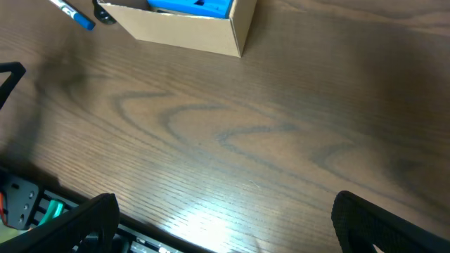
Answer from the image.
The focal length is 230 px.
Q: Find: distance between gripper tips and the box at 216,35. (in m)
A: The box at 216,35 is 0.261 metres away.
